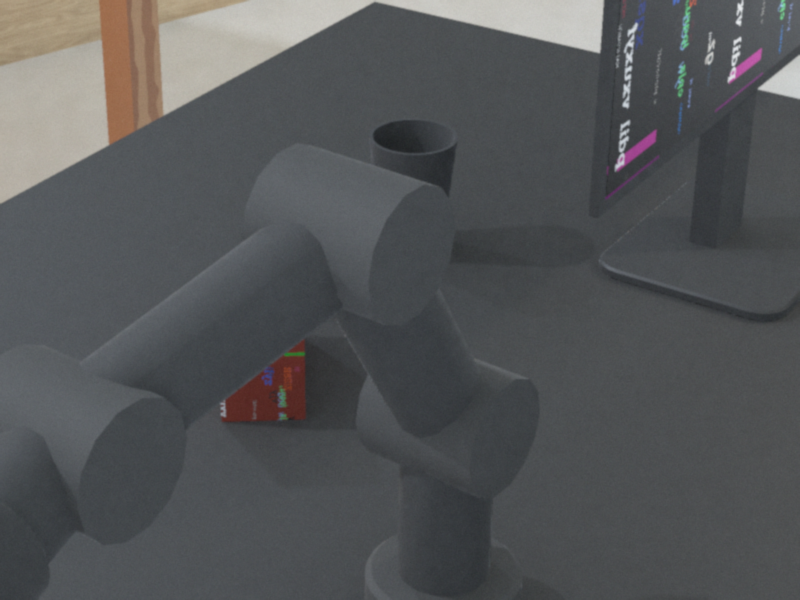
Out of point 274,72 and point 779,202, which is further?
point 274,72

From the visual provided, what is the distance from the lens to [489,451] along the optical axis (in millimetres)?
1080

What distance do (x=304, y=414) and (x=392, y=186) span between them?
0.47 meters

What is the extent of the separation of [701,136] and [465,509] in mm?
566

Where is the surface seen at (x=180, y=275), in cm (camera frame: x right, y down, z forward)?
(-18.5, -2.1, 157.2)

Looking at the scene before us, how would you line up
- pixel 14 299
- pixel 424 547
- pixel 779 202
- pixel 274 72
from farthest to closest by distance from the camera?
pixel 274 72
pixel 779 202
pixel 14 299
pixel 424 547

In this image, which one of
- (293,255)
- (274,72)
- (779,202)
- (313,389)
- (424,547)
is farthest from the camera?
(274,72)

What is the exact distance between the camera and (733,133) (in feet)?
5.13

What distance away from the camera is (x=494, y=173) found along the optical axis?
69.14 inches

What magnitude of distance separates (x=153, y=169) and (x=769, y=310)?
59.9 cm

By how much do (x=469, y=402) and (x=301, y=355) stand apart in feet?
1.00

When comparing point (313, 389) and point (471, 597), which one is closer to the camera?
point (471, 597)

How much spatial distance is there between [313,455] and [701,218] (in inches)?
17.81

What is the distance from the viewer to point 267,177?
37.48 inches

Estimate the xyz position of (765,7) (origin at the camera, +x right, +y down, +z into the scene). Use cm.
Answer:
(29.7, -23.8, 151.5)

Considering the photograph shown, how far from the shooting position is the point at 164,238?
1.63 m

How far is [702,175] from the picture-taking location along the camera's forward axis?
158.2 cm

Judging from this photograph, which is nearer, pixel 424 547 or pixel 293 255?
pixel 293 255

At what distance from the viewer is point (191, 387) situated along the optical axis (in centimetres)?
90.3

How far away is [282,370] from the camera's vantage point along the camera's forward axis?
4.450 ft

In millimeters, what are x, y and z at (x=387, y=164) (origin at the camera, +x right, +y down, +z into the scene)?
(-10, -113, 1552)

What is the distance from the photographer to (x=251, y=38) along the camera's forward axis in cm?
440.6

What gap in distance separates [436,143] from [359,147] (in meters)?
0.21
